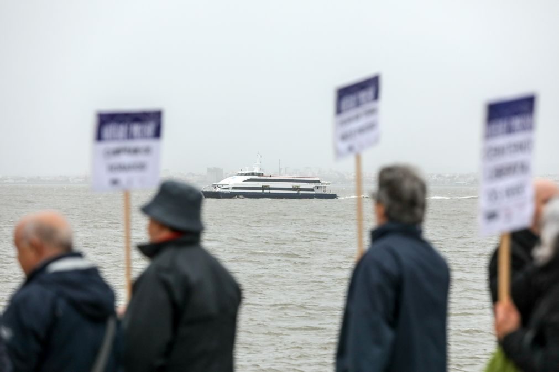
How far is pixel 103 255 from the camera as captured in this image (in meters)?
48.1

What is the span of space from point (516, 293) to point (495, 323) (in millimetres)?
265

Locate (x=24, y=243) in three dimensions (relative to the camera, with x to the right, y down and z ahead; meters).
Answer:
(-0.98, 0.22, 6.02)

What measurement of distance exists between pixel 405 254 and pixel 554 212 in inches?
48.1

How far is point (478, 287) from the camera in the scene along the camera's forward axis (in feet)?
116

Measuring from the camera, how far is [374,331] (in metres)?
5.97

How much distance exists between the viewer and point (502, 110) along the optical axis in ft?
19.2

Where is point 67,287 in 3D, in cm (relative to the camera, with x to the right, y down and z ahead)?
(-79, 38, 582)

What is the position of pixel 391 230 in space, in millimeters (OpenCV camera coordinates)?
(450, 178, 6289)

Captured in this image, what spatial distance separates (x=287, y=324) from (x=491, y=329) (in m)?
3.56

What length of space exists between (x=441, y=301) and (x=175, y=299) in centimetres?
108

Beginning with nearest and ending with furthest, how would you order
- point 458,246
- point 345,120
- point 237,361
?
point 345,120 → point 237,361 → point 458,246

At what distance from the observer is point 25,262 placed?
19.9 ft

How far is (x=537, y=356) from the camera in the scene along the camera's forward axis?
5047 millimetres

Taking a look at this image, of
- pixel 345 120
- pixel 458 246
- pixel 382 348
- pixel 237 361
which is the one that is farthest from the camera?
pixel 458 246

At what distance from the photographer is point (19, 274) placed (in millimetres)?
37812

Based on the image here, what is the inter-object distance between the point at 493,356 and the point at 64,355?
1866 millimetres

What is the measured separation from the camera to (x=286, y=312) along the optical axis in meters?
29.3

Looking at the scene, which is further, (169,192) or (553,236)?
(169,192)

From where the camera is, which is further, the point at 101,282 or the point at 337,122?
the point at 337,122

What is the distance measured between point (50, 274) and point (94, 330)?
33 centimetres

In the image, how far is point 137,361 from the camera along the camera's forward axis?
6.27 meters
